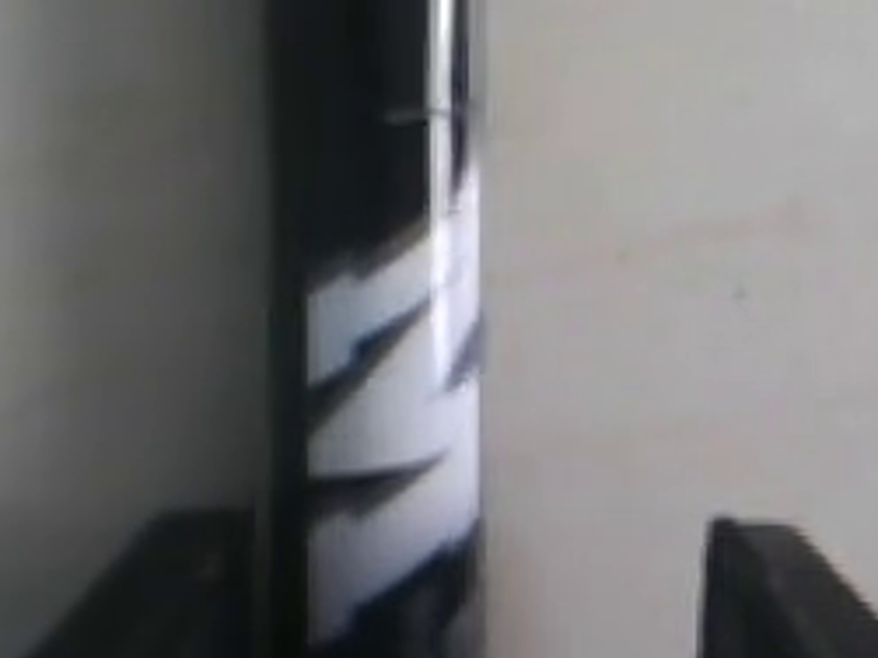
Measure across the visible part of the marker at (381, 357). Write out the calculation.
True size ≈ 1.3 cm
Edge pixels: (271, 357), (480, 357)
Size in pixels = 480 - 271 = 209 px
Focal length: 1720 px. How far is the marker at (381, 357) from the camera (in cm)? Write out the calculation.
Depth = focal length × true size / size in pixels = 1720 × 1.3 / 209 = 10.7 cm
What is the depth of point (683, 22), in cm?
12.5
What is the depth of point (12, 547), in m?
0.117
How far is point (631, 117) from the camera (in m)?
0.125
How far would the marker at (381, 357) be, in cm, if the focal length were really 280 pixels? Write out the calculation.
Depth = focal length × true size / size in pixels = 280 × 1.3 / 209 = 1.7 cm
